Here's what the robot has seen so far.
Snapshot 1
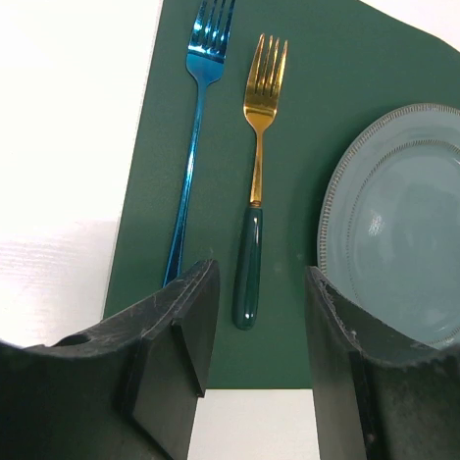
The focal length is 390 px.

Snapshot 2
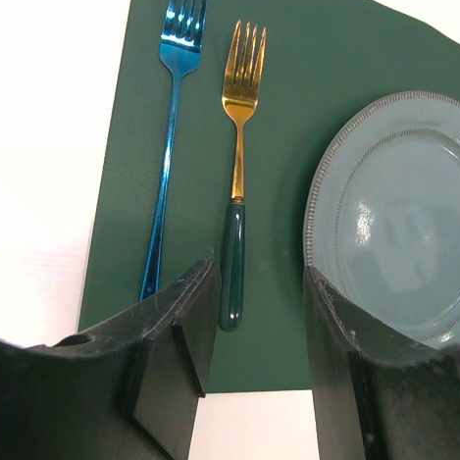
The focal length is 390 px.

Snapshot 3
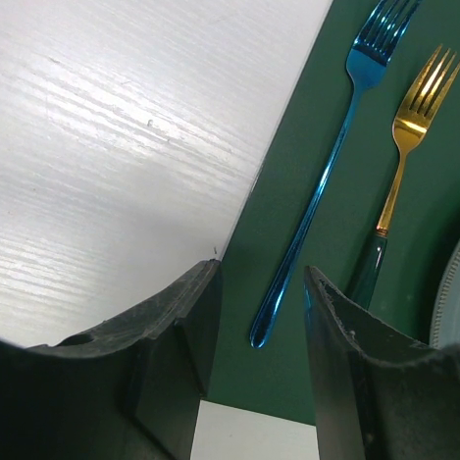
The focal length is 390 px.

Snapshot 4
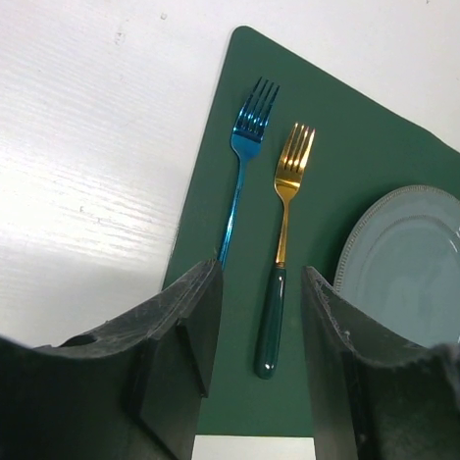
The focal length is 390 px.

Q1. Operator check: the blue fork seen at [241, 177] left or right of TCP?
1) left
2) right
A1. 1

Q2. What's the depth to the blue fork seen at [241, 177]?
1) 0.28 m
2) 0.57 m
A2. 1

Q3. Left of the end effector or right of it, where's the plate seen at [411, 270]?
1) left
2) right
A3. 2

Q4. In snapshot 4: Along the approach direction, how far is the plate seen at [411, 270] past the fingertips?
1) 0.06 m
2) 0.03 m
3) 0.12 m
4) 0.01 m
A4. 3

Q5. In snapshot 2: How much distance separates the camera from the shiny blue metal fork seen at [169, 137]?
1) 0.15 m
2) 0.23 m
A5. 2

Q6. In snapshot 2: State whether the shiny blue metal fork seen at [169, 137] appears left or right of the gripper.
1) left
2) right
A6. 1

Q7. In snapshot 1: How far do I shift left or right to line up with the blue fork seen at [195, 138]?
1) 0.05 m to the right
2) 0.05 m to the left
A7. 2

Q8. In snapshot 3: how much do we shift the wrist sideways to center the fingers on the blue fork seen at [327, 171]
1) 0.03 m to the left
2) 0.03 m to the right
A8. 2

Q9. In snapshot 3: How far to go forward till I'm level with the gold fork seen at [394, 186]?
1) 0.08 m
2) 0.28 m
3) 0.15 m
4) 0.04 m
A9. 1

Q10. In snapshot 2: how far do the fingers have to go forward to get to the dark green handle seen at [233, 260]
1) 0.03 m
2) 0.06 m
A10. 2

